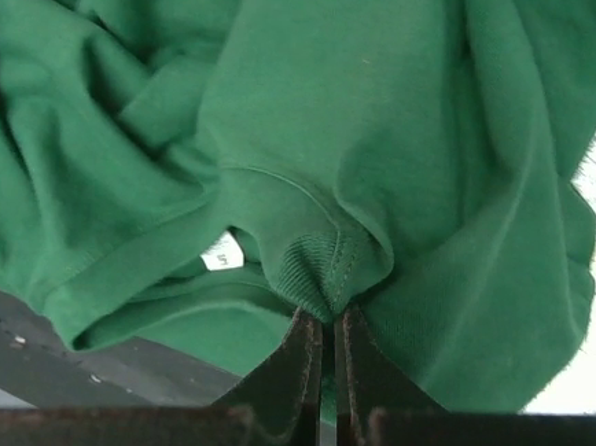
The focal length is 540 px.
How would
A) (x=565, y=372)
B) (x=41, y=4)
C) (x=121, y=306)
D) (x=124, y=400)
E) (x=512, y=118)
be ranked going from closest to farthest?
(x=512, y=118)
(x=41, y=4)
(x=565, y=372)
(x=121, y=306)
(x=124, y=400)

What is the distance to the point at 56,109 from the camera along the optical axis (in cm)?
23.1

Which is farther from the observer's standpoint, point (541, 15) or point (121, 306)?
point (121, 306)

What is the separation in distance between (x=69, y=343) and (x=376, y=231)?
0.176 m

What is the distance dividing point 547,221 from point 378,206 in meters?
0.062

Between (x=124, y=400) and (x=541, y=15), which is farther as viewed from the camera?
(x=124, y=400)

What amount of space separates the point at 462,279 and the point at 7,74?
19.4 cm

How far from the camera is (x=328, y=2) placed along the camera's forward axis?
0.176 metres

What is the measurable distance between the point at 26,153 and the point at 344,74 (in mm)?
141

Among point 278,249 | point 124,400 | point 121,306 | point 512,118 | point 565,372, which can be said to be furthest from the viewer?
point 124,400

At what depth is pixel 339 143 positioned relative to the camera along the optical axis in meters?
0.169

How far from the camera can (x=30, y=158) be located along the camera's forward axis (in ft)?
0.763

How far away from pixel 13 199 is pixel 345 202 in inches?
6.25

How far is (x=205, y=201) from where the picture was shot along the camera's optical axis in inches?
9.75

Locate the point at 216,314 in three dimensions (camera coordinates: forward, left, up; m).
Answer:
(0.269, 0.040, -0.046)

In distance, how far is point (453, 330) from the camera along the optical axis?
161 mm

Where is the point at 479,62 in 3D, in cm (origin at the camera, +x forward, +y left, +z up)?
(17.9, -6.1, 5.4)

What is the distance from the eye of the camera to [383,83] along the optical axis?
0.557ft

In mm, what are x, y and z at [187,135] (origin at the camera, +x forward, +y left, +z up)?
(242, 48, 38)

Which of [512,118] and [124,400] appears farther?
[124,400]

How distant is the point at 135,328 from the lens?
27.0 cm

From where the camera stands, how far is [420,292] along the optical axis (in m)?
0.162
